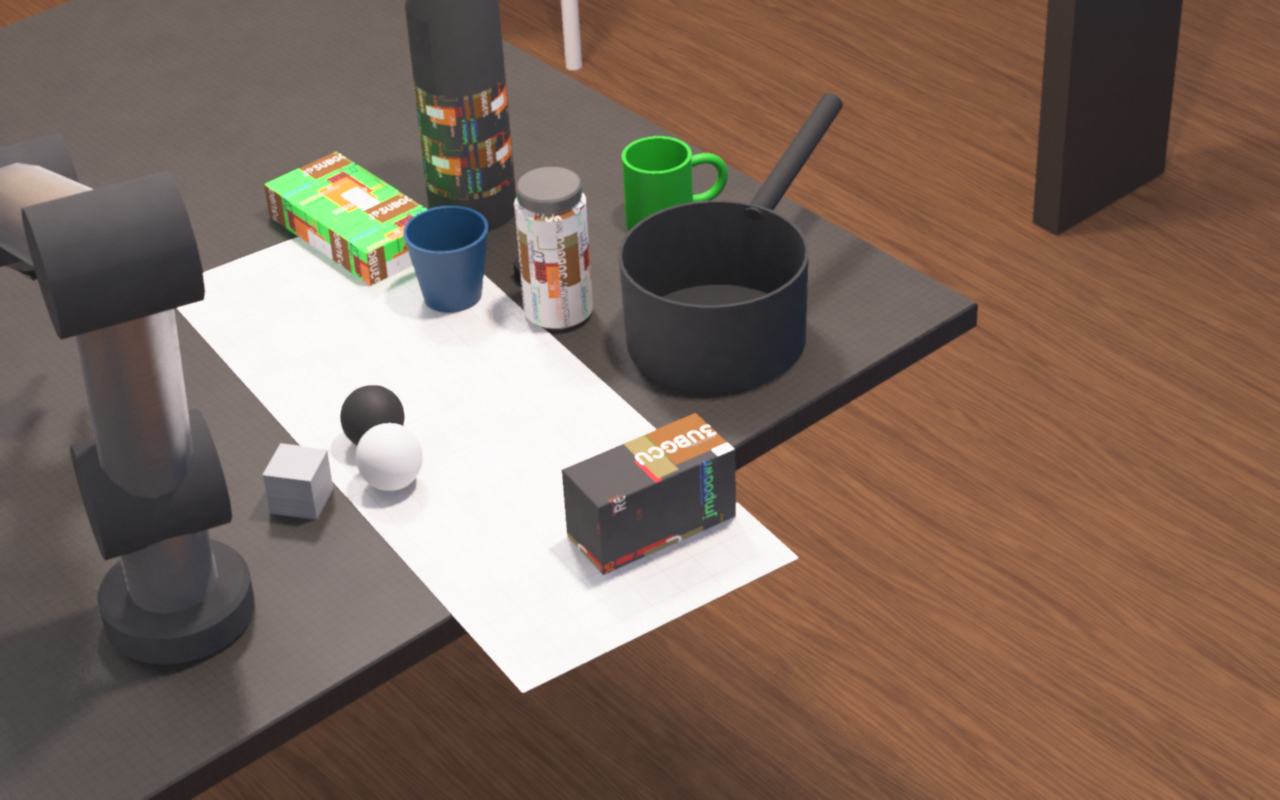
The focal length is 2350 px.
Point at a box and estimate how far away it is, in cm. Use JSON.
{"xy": [649, 493], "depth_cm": 188.4}
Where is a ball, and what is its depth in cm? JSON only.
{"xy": [369, 411], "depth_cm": 201.0}
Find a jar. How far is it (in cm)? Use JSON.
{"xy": [553, 247], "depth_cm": 211.4}
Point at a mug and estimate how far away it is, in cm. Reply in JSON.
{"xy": [663, 176], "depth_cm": 224.3}
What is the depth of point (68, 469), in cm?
204.6
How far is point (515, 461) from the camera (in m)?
2.03
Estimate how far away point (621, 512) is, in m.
1.88
